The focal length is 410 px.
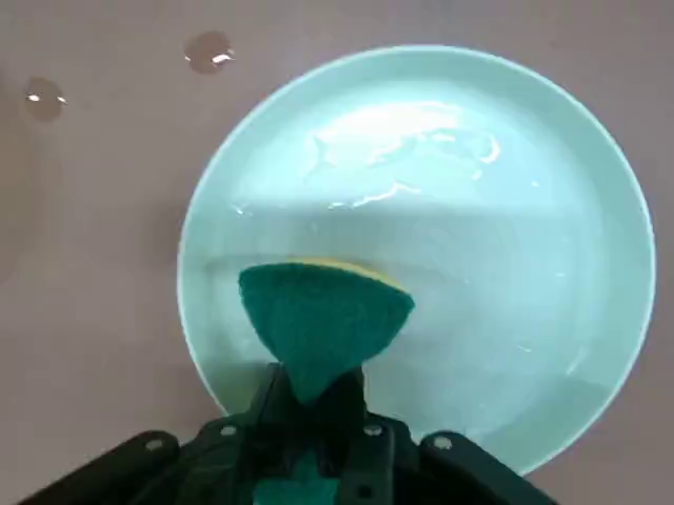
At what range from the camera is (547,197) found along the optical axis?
0.537 ft

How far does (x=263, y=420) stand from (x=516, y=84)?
13.9cm

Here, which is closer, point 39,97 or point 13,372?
point 39,97

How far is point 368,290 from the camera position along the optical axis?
0.428 ft

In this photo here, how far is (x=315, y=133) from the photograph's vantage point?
0.531 ft

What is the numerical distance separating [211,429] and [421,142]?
4.96 inches

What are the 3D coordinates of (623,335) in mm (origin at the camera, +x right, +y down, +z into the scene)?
(112, 31, 159)

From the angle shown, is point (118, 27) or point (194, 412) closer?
point (118, 27)

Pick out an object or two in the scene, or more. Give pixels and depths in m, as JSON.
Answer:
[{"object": "IKEA plate", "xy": [506, 262], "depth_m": 0.171}, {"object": "sponge", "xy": [325, 323], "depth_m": 0.127}]

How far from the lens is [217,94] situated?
0.165m

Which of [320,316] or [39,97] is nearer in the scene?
[320,316]

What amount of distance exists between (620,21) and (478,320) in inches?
5.01

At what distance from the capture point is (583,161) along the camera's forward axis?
0.501ft

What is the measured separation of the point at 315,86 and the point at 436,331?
11.2 centimetres

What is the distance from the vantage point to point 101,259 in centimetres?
18.1

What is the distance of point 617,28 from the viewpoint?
0.153 meters

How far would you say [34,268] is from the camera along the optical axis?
0.602 feet

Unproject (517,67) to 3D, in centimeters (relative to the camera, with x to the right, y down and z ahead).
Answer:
(6.1, -6.5, 14.0)
